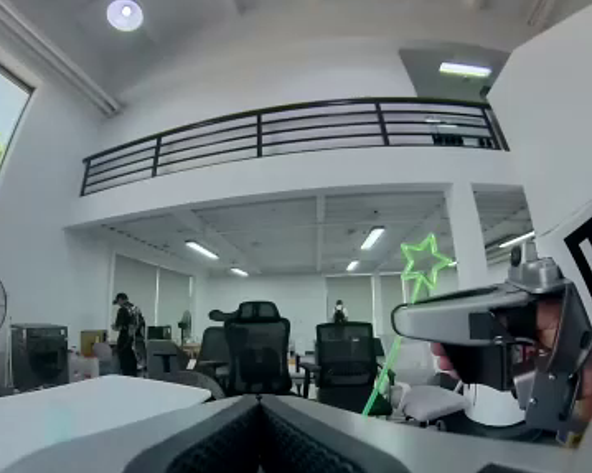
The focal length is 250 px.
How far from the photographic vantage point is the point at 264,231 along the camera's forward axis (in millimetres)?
4824

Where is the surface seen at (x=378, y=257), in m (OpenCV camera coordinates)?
(2.333, 0.570, 6.984)

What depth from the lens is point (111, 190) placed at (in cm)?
321.8

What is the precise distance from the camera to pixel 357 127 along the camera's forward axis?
3.338 meters

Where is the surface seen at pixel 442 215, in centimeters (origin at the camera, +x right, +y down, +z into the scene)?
(253.4, -41.7, 413.5)

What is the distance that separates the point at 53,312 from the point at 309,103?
5077 mm

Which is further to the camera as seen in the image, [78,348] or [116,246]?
[116,246]

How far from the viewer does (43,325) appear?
200.7 centimetres

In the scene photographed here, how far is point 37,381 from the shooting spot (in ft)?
5.363

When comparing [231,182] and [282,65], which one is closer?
[231,182]

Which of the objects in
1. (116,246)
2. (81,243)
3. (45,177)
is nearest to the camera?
(45,177)

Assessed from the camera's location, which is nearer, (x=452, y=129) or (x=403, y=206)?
(x=452, y=129)

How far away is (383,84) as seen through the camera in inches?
139.80

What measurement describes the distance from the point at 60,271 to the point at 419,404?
5.042m

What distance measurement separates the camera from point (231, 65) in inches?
154.62

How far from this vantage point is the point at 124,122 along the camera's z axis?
3946 mm

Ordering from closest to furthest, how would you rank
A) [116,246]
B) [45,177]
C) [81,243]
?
1. [45,177]
2. [81,243]
3. [116,246]

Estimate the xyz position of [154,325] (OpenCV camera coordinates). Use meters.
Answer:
(-3.573, 2.212, 5.376)

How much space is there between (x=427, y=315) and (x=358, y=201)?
380.2cm

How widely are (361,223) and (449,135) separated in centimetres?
206.1

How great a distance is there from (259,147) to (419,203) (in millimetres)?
2629

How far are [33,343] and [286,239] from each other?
4.658 m

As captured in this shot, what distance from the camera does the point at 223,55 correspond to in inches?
157.84
